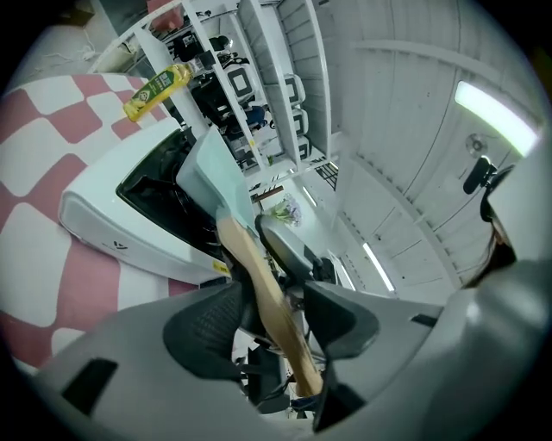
Would you say the spot at pixel column 227, row 222 is behind the spot at pixel column 351, row 235, depth-wise, from the camera's view? Reply YES or NO.
NO.

Would you say the spot at pixel column 253, row 150 is behind the spot at pixel column 272, row 239, depth-wise, from the camera's view? Reply YES or NO.
YES.

Would you say the spot at pixel column 318, row 188 is behind the spot at pixel column 164, row 159, depth-wise, from the camera's view? Reply YES or NO.
YES.

What is the distance between the camera and the spot at pixel column 340, row 226?
About 426 cm.

Please estimate how far the spot at pixel column 318, row 188 lies from the spot at pixel column 272, row 239.
About 474 cm.

what's the real distance the spot at pixel column 253, row 150 to the spot at pixel column 227, row 222
About 125 cm.

